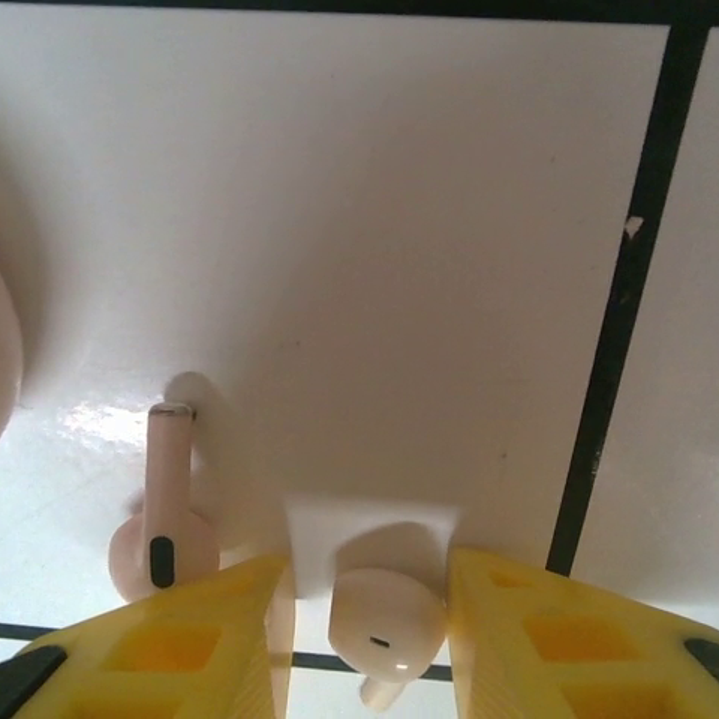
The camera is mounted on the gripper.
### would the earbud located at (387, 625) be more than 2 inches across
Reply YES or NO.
NO.

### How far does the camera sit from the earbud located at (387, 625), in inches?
The camera is 3.5 inches from the earbud located at (387, 625).

